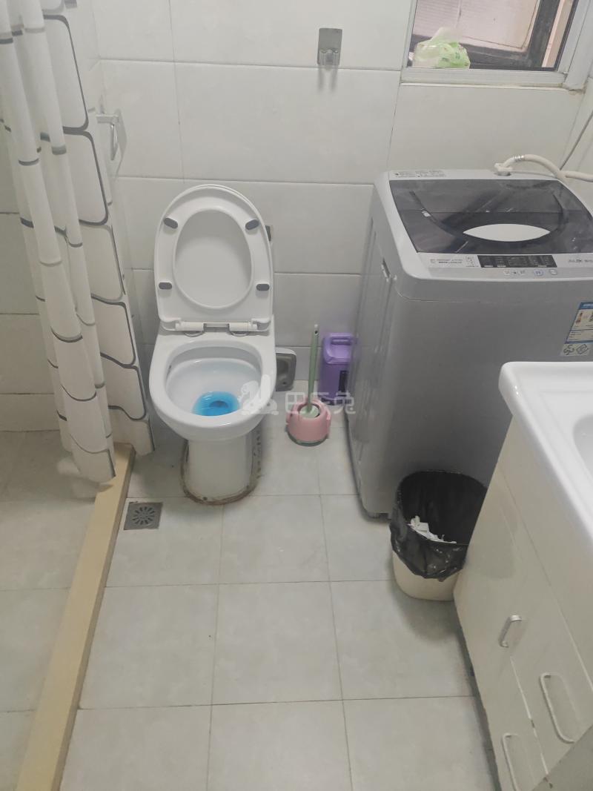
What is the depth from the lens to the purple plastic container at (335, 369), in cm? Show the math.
Edge pixels: (338, 333), (331, 405)
Real span parallel to the image plane ≈ 26.1 cm
Span in the image = √((338 − 331)² + (405 − 333)²) = 72 px
Focal length ≈ 570 px
Depth = focal length × real span ÷ span in the image = 570 × 26.1 ÷ 72 = 206.6 cm
